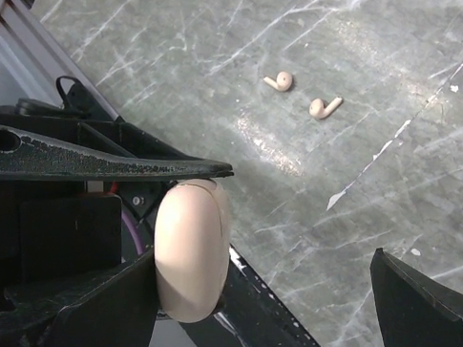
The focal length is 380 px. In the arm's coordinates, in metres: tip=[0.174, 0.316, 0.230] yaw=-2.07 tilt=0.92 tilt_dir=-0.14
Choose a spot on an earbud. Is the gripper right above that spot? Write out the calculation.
Earbud: at (318, 111)
Where the gripper would land: (376, 223)
Error right in the picture ≈ -0.052 m
Error up in the picture ≈ 0.104 m
Picture right, in the arm's axes = (cos(yaw), sin(yaw)) = (cos(-2.07), sin(-2.07)) = (-0.479, -0.878)
Picture up, in the arm's axes = (-sin(yaw), cos(yaw)) = (0.878, -0.479)
Move = error right × picture right + error up × picture up = -0.052 × (-0.479, -0.878) + 0.104 × (0.878, -0.479) = (0.116, -0.004) m
Goal = tip + move = (0.174, 0.316) + (0.116, -0.004) = (0.290, 0.312) m
Distance to move = √(0.116² + (-0.004)²) = 0.116 m
Lined up (within 0.02 m)? 0.116 ≥ 0.02, so no
